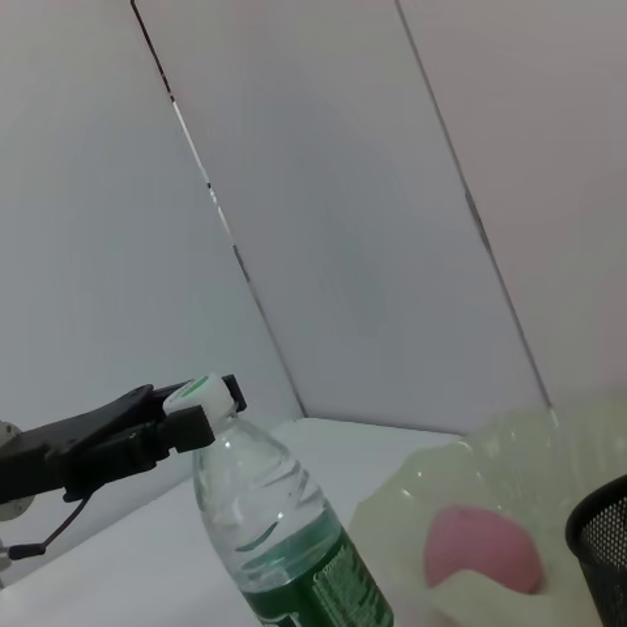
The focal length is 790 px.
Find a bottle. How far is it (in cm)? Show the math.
Pixel: (288, 541)
Endpoints: (214, 549), (320, 487)
Size in pixels = √((320 − 214)² + (549 − 487)²) = 123 px
Physical size ≈ 6.0 cm
Distance from the camera = focal length × physical size ÷ size in pixels = 790 × 6.0 ÷ 123 = 38.5 cm
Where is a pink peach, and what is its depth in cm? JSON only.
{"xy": [483, 550], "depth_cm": 45.4}
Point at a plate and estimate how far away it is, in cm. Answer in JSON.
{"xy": [541, 464], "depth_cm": 55.4}
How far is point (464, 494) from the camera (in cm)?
54.9
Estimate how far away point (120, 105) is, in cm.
90.6
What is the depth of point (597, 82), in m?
0.47
